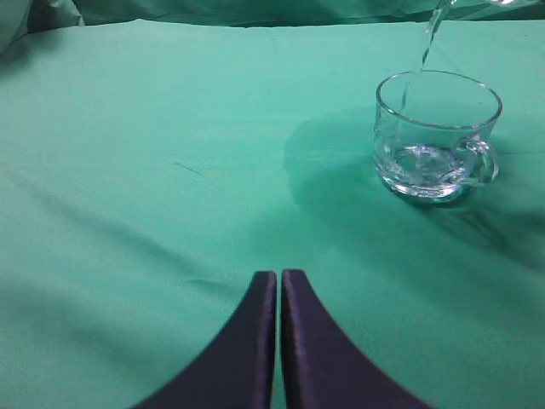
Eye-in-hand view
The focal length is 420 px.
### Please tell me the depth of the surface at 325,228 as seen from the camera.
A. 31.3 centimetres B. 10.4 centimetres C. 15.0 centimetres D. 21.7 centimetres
A.

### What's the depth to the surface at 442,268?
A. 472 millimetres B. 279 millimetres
B.

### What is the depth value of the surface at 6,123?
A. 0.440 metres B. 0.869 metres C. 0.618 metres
A.

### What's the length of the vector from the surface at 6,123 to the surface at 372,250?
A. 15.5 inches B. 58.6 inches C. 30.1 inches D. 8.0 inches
A.

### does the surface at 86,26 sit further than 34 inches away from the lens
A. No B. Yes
A.

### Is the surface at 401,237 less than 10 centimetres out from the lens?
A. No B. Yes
A.

